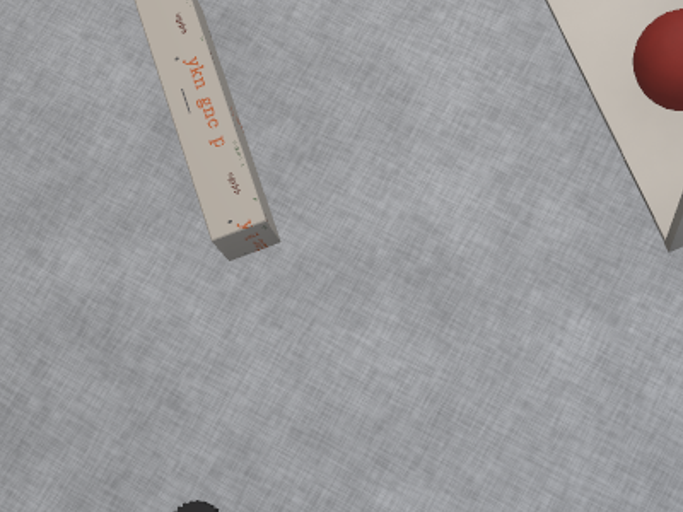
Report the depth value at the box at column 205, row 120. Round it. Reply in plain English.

From the viewpoint of this photo, the box at column 205, row 120 is 0.77 metres away.

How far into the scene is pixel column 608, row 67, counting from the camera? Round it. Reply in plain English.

The camera depth at pixel column 608, row 67 is 0.78 metres.

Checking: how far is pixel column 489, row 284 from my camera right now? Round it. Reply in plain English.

In camera coordinates, pixel column 489, row 284 has a depth of 0.76 metres.

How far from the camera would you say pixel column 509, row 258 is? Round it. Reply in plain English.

The distance between the camera and pixel column 509, row 258 comes out to 0.76 metres.

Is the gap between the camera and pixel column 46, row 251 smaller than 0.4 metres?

no

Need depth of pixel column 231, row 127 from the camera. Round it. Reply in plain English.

Pixel column 231, row 127 has a depth from the camera of 0.76 metres.

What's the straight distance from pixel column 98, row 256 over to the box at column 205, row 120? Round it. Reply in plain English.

The distance separating pixel column 98, row 256 and the box at column 205, row 120 is roughly 0.12 metres.

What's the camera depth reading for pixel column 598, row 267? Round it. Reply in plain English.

In camera coordinates, pixel column 598, row 267 has a depth of 0.75 metres.

